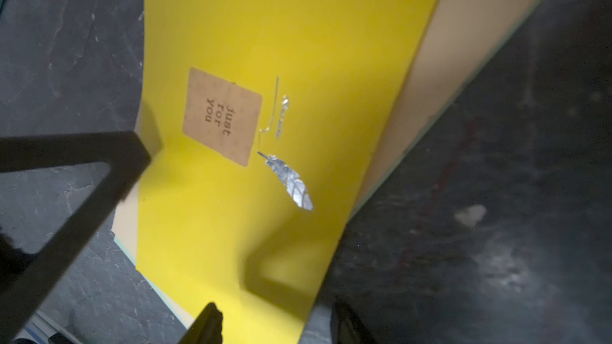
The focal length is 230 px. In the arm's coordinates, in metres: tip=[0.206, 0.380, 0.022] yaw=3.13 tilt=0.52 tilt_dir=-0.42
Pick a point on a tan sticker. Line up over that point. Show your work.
Tan sticker: pixel (221, 105)
Where the gripper would land: (291, 298)
Gap right in the image ≈ -0.031 m
Gap up in the image ≈ 0.076 m
Image right, in the arm's axes = (cos(yaw), sin(yaw)) = (cos(3.13), sin(3.13)) = (-1.000, 0.012)
Image up, in the arm's axes = (-sin(yaw), cos(yaw)) = (-0.012, -1.000)
Move = gap right * image right + gap up * image up = -0.031 * (-1.000, 0.012) + 0.076 * (-0.012, -1.000) = (0.030, -0.076) m
Goal = tip + move = (0.206, 0.380) + (0.030, -0.076) = (0.236, 0.304) m
Distance to move = sqrt(0.030^2 + (-0.076)^2) = 0.082 m
Lined up before moving (within 0.02 m)? 0.082 >= 0.02, so no
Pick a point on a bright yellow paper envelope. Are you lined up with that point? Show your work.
Bright yellow paper envelope: pixel (324, 30)
Where the gripper would land: (291, 298)
Gap right in the image ≈ 0.010 m
Gap up in the image ≈ 0.096 m
Image right, in the arm's axes = (cos(yaw), sin(yaw)) = (cos(3.13), sin(3.13)) = (-1.000, 0.012)
Image up, in the arm's axes = (-sin(yaw), cos(yaw)) = (-0.012, -1.000)
Move = gap right * image right + gap up * image up = 0.010 * (-1.000, 0.012) + 0.096 * (-0.012, -1.000) = (-0.011, -0.096) m
Goal = tip + move = (0.206, 0.380) + (-0.011, -0.096) = (0.195, 0.284) m
Distance to move = sqrt((-0.011)^2 + (-0.096)^2) = 0.097 m
Lined up (within 0.02 m)? 0.097 >= 0.02, so no
